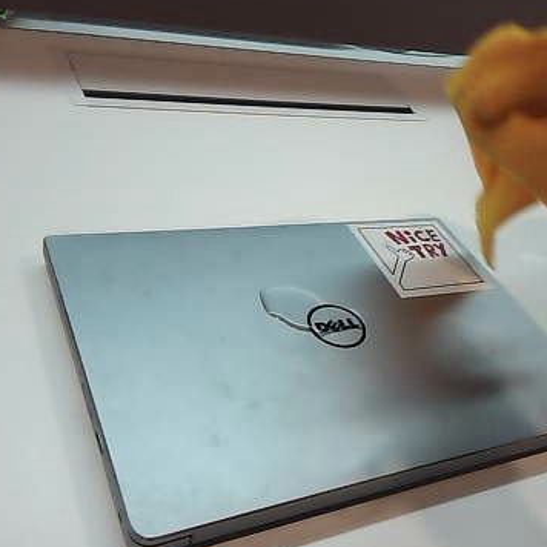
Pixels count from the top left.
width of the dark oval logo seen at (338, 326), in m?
Roughly 0.038m
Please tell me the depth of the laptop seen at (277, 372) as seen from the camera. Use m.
Roughly 0.407m
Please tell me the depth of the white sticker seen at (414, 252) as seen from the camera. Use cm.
Roughly 54.7cm
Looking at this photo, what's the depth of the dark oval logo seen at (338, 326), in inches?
Roughly 17.8in
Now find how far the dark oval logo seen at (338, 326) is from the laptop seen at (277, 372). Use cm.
Roughly 6.4cm
